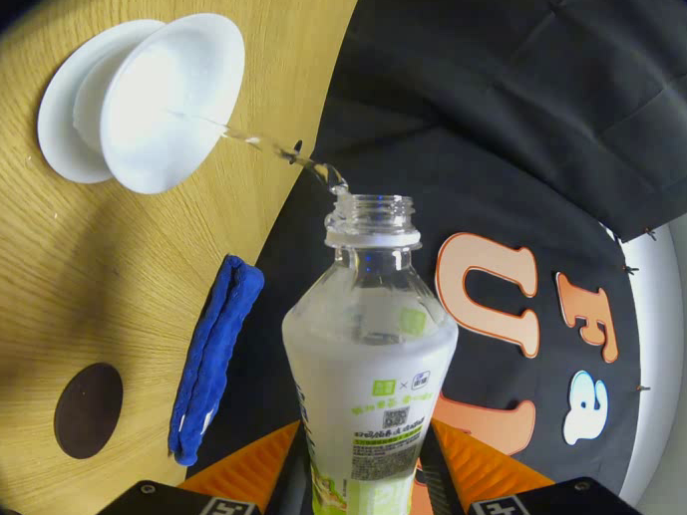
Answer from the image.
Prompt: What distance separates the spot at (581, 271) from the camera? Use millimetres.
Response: About 916 millimetres

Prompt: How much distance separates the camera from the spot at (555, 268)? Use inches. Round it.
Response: About 34 inches

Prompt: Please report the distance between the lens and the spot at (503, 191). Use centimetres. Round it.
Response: About 94 centimetres

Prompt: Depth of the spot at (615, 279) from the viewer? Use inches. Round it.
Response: About 40 inches

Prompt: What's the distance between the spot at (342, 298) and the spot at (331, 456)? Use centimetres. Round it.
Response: About 7 centimetres

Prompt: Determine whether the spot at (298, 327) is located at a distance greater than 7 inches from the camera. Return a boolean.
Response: False

